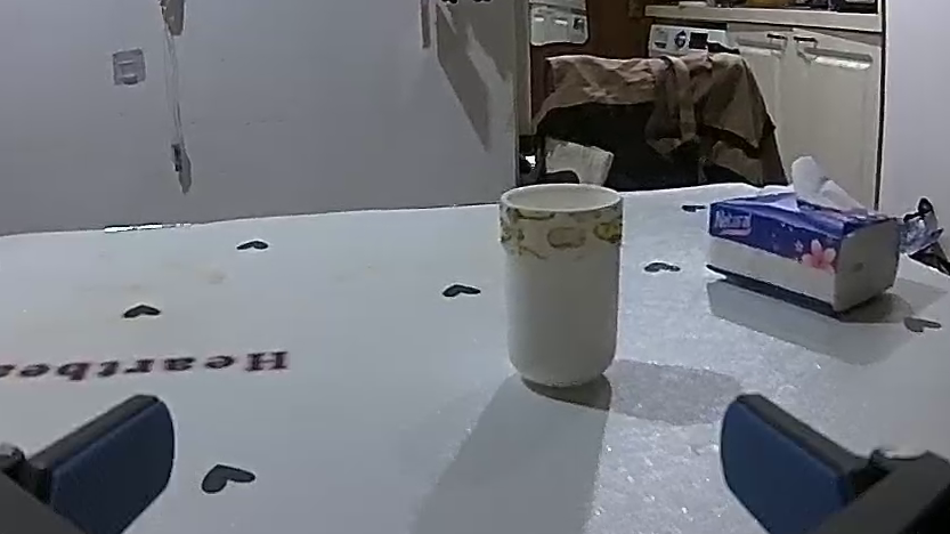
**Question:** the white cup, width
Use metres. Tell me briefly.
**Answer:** Best guess: 0.061 m.

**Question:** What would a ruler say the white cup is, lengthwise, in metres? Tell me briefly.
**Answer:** About 0.114 m, I think.

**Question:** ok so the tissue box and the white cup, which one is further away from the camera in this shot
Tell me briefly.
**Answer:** The tissue box, by depth.

